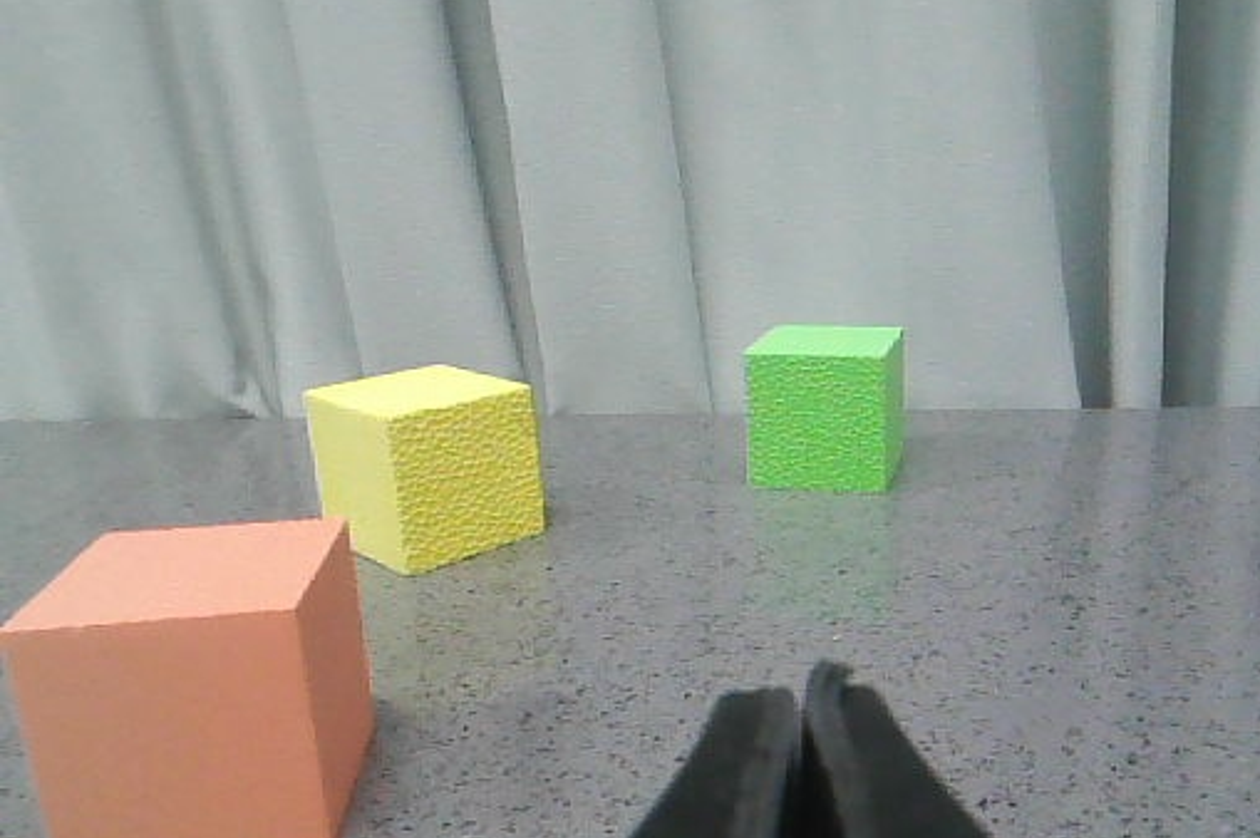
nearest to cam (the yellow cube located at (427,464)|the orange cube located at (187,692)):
the orange cube
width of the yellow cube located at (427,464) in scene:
86 mm
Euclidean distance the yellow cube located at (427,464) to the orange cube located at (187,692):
179 mm
